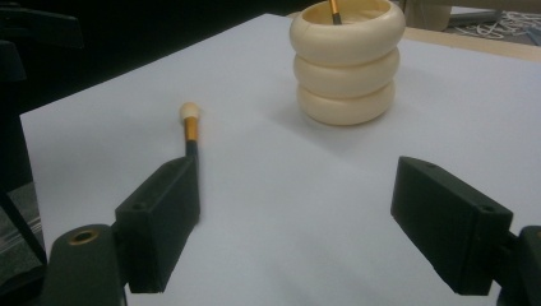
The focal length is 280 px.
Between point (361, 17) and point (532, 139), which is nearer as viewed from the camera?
point (532, 139)

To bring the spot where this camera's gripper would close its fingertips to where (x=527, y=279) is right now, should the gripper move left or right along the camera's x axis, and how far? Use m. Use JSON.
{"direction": "right", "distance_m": 0.044}

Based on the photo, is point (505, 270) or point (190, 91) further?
point (190, 91)

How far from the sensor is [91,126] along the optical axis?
363mm

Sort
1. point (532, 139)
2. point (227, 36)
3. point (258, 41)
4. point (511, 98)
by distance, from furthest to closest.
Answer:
point (227, 36) → point (258, 41) → point (511, 98) → point (532, 139)

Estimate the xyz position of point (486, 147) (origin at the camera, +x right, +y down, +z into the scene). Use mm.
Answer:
(183, -5, 231)

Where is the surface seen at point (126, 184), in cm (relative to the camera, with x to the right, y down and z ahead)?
(-13.9, 3.0, 26.9)

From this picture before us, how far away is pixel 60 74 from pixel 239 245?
571mm

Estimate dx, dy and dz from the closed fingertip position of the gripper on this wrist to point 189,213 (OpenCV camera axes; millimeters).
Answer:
(-35, 13, -22)

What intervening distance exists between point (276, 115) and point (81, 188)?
0.705 ft

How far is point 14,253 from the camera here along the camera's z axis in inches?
41.20

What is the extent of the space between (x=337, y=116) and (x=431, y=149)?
0.087m

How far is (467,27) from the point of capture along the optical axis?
1.802 metres

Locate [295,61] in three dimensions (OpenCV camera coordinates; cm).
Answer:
(2.5, -9.0, 27.5)

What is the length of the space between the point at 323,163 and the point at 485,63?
0.254 meters

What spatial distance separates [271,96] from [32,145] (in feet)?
1.015

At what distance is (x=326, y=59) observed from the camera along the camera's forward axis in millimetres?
235

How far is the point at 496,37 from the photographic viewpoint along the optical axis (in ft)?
5.396

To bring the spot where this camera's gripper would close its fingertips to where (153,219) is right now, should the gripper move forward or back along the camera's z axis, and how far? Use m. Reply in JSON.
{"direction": "back", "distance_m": 0.044}

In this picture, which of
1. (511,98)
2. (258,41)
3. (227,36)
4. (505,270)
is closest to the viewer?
(505,270)

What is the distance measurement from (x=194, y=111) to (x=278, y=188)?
162mm

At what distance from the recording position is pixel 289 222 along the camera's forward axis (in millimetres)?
208

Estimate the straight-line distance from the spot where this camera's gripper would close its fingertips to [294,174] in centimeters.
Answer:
13.3

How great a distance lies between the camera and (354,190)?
22.1 centimetres

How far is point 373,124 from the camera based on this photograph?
0.277 metres

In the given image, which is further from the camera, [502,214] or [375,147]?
[375,147]

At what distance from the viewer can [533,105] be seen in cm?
26.0
